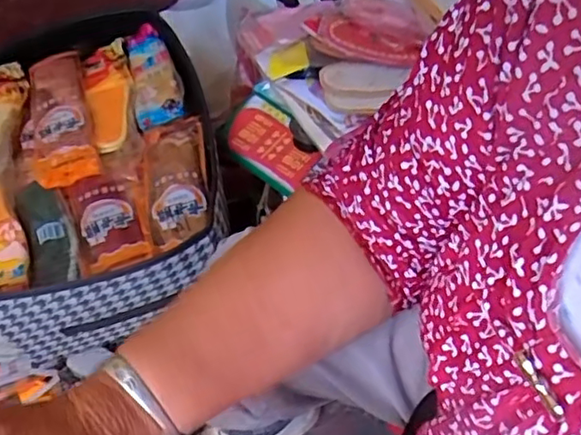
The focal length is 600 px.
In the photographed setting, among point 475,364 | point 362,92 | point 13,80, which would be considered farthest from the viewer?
point 13,80

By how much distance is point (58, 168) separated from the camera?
770 mm

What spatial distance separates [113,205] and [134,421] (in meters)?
0.48

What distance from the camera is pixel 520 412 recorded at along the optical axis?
274mm

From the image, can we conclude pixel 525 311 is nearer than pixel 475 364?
Yes

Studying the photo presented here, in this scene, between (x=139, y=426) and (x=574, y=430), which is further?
(x=139, y=426)

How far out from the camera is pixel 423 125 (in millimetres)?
308

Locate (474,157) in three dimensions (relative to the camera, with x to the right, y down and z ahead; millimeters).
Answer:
(89, -29, 290)

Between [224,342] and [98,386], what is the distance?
0.218 feet

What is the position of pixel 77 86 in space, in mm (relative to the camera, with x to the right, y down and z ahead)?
(-306, -189, 860)

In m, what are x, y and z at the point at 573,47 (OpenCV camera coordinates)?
(0.108, -0.065, 0.228)

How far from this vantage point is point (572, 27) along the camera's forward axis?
0.23 metres

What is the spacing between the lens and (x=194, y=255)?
673mm

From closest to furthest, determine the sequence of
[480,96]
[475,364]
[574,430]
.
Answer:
[574,430]
[480,96]
[475,364]

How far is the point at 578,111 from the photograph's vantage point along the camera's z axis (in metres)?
0.23

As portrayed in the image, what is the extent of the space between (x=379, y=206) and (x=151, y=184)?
0.49m

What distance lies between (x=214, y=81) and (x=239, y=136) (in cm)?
35.9

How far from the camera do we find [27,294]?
0.64 meters

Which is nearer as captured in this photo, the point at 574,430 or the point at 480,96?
the point at 574,430

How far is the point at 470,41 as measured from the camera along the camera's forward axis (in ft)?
0.89

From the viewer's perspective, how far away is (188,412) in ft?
1.00

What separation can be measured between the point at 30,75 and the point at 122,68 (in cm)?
14.0

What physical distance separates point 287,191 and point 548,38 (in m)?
0.54
